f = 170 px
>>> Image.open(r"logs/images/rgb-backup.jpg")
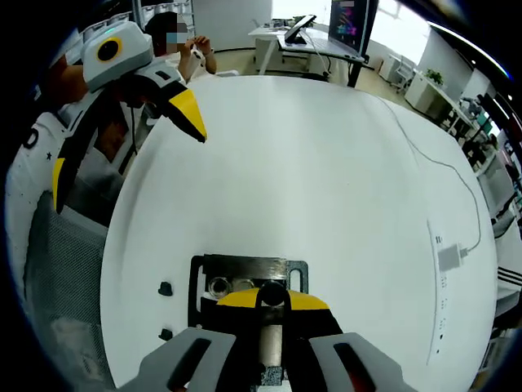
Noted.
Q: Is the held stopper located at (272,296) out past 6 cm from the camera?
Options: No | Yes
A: Yes
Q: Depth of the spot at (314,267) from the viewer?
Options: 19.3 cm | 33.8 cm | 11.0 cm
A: 19.3 cm
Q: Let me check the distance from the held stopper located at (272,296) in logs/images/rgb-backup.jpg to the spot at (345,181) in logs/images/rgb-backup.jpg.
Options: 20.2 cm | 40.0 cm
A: 20.2 cm
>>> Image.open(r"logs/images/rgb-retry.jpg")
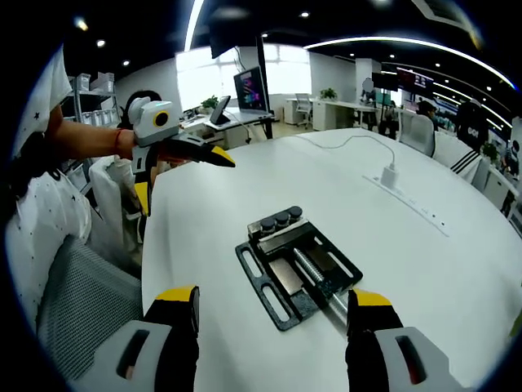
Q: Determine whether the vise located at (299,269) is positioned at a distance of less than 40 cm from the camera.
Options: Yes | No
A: Yes
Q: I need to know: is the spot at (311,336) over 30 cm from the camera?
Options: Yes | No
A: No
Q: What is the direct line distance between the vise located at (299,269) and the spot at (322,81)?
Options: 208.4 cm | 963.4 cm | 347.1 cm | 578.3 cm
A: 578.3 cm
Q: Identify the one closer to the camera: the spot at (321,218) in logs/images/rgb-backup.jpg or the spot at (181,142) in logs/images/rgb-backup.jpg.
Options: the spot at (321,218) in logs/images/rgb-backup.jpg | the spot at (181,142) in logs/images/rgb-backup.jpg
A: the spot at (321,218) in logs/images/rgb-backup.jpg
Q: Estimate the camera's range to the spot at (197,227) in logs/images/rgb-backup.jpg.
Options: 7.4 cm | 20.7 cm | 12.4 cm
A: 20.7 cm
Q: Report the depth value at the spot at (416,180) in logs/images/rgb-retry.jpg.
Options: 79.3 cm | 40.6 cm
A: 40.6 cm
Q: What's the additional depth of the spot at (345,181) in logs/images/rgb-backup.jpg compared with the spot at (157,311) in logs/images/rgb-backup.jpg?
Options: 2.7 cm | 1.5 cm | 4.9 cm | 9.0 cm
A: 9.0 cm
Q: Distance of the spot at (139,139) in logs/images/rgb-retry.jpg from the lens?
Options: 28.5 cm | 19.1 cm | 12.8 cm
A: 19.1 cm
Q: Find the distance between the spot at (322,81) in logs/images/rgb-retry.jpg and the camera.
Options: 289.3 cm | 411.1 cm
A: 411.1 cm
